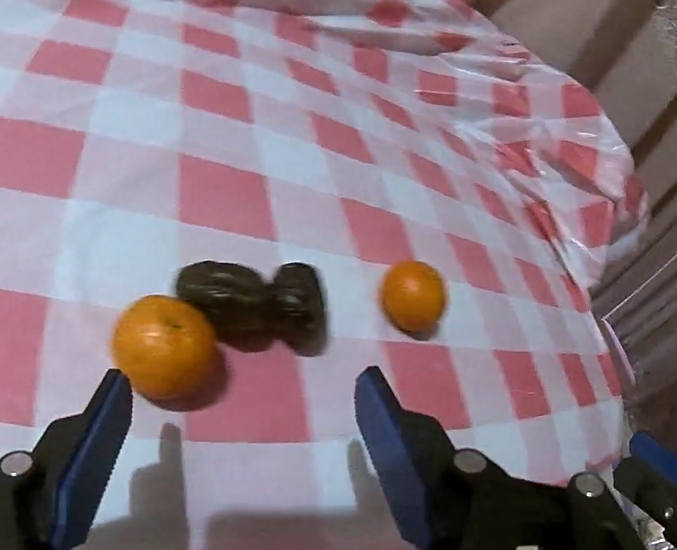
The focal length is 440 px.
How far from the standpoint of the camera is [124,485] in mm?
124

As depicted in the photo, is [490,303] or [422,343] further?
[490,303]

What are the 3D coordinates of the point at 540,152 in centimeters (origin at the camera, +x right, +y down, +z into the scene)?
(28.3, -16.0, 53.8)

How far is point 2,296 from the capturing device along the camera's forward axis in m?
0.13

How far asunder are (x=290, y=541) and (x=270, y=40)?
18.28 inches

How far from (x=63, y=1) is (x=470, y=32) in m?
0.56

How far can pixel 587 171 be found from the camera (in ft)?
1.57

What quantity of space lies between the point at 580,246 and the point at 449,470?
50.3 cm

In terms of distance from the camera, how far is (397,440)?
0.286 ft

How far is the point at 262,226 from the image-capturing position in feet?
0.78

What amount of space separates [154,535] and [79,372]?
6.6 centimetres

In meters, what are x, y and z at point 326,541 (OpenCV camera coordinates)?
(0.000, 0.107, 0.153)

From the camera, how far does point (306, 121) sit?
1.132 ft

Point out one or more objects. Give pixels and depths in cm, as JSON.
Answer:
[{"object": "red-and-white checked tablecloth", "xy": [21, 171], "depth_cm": 16.6}, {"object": "dark fruits", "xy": [252, 307], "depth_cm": 16.9}]

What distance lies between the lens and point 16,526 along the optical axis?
0.05 m

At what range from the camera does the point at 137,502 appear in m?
0.12

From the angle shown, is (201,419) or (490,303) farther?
(490,303)
